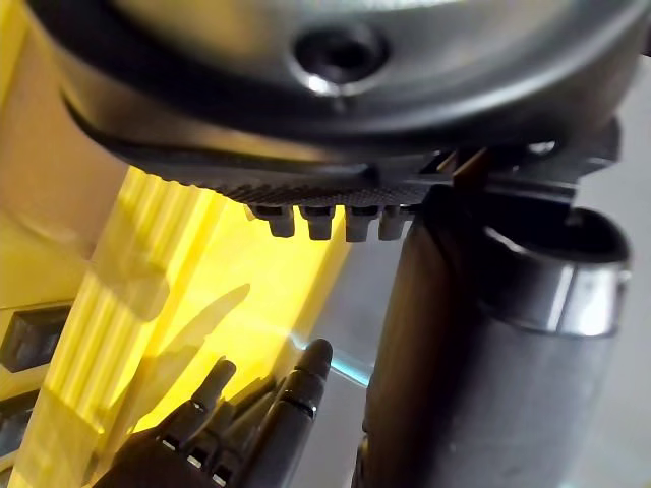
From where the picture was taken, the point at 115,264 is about 0.147 meters away.
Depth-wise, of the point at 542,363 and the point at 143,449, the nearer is the point at 542,363.
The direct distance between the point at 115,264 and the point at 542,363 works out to 0.171 meters.
